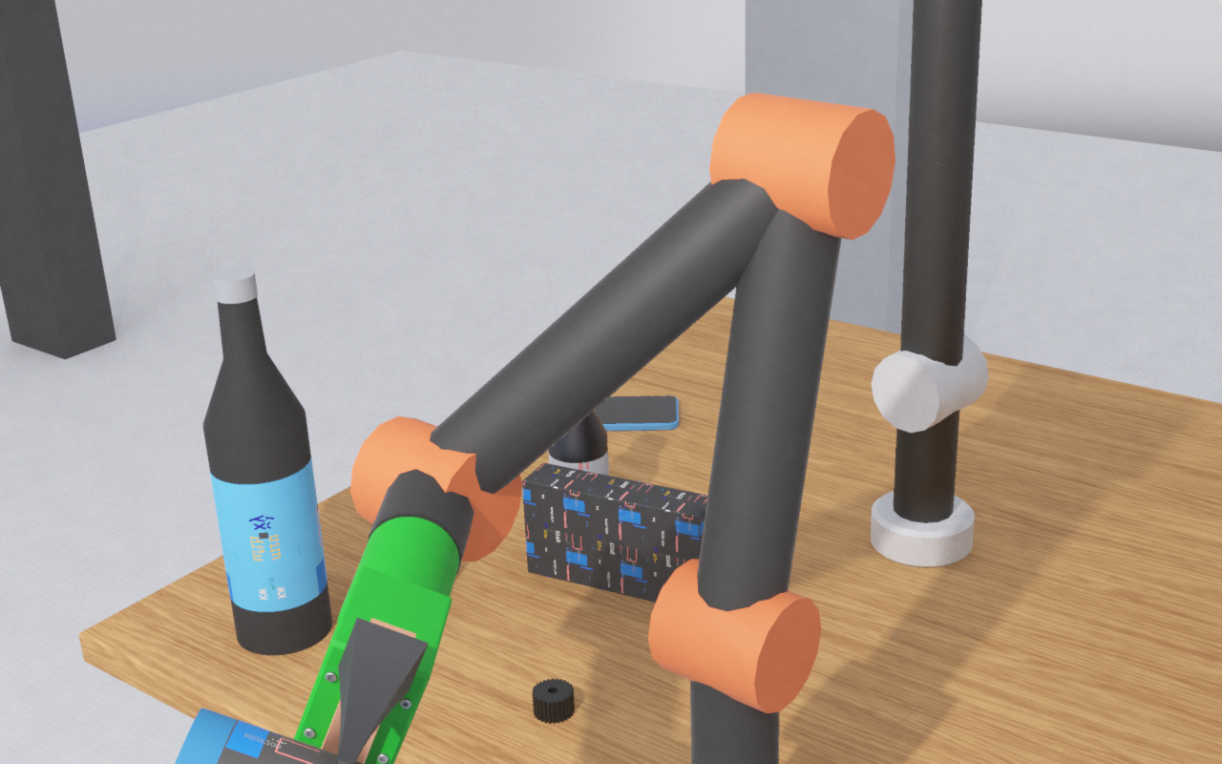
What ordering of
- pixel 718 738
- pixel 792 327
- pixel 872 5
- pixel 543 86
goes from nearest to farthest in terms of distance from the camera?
pixel 792 327
pixel 718 738
pixel 872 5
pixel 543 86

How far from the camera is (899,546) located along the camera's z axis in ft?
4.07

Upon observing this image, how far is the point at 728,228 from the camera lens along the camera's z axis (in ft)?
2.50

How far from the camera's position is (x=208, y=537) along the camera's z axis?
9.555 feet

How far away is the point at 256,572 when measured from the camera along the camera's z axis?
112.7 cm

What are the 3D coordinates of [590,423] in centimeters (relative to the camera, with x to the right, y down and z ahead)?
(-1.7, 3.5, 125.6)

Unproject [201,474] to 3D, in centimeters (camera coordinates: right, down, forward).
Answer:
(-87.2, 19.6, 316.5)

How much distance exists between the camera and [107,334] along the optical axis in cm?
387.0

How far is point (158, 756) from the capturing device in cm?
228.4

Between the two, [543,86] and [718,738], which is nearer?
[718,738]

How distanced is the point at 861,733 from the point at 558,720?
0.706ft

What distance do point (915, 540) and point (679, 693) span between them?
0.26 meters

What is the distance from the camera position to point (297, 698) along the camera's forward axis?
3.623 feet

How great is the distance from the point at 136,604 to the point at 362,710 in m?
0.69

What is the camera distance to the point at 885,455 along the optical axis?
1437 mm

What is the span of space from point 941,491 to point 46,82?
2.97 meters
